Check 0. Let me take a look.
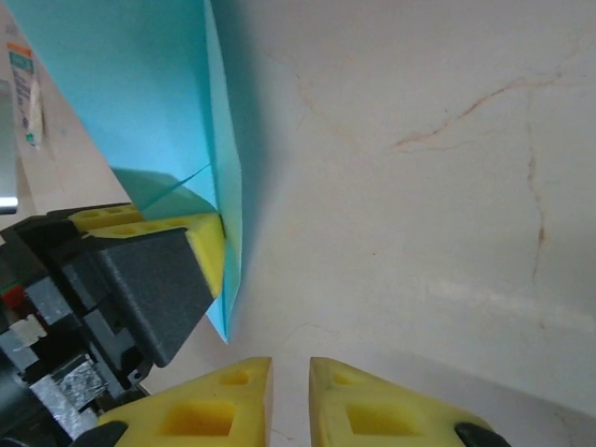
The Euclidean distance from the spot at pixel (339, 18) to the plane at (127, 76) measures 8.0 centimetres.
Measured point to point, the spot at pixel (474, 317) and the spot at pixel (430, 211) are 3.2 centimetres apart.
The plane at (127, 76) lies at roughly 15.2 centimetres from the camera.
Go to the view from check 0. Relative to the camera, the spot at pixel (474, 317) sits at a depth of 11.9 centimetres.
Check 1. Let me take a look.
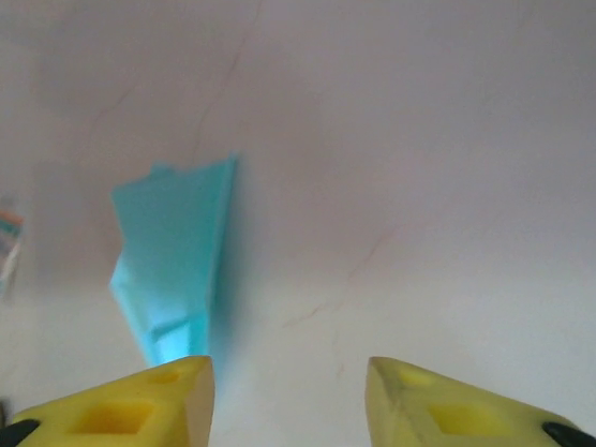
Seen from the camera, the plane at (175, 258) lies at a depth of 27.6 centimetres.
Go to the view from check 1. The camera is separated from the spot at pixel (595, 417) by 16.6 centimetres.
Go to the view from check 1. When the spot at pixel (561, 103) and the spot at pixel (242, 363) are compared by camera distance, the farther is the spot at pixel (242, 363).
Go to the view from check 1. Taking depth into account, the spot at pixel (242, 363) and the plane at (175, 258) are 8.2 centimetres apart.
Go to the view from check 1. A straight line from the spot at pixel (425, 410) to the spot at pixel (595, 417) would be 14.3 centimetres long.
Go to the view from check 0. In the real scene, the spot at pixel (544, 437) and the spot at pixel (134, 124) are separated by 16.7 centimetres, point to point.
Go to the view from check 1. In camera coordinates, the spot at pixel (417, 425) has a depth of 6.4 centimetres.
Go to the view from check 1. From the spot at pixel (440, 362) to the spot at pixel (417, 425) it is 15.1 centimetres.
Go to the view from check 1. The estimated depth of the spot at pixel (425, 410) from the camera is 6.9 centimetres.
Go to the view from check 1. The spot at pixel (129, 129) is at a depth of 37.1 centimetres.
